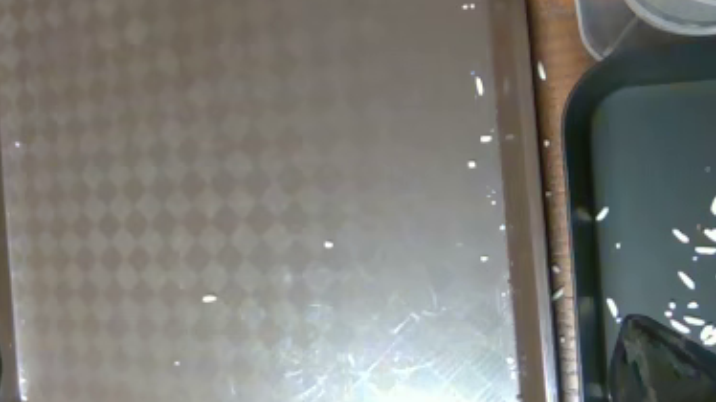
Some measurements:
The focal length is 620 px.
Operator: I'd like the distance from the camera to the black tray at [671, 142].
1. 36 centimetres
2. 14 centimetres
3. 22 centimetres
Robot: 3. 22 centimetres
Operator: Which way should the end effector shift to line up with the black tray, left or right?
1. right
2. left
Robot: 1. right
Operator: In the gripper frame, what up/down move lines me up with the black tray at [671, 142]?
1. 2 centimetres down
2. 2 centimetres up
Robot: 1. 2 centimetres down
